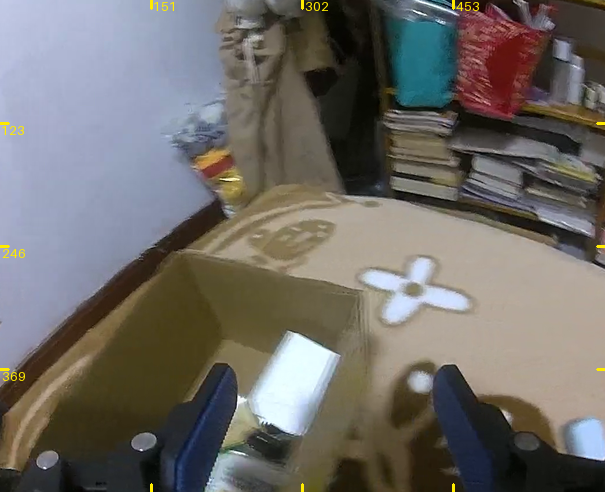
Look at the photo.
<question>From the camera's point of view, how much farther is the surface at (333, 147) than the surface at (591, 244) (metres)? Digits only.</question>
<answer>0.346</answer>
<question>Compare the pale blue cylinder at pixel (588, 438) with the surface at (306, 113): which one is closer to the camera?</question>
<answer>pale blue cylinder at pixel (588, 438)</answer>
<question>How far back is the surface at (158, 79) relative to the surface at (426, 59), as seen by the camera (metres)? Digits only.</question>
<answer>0.245</answer>
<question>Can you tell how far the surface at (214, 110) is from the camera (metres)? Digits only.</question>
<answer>1.084</answer>
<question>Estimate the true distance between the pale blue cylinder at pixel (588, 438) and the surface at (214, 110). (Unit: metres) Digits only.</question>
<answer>1.190</answer>
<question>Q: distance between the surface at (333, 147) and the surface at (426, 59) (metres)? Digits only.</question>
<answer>0.446</answer>
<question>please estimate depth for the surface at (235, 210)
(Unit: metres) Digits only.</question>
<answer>1.190</answer>
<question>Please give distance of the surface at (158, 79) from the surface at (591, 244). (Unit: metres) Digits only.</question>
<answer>1.407</answer>
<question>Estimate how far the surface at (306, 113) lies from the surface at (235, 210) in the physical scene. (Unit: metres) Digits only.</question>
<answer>0.405</answer>
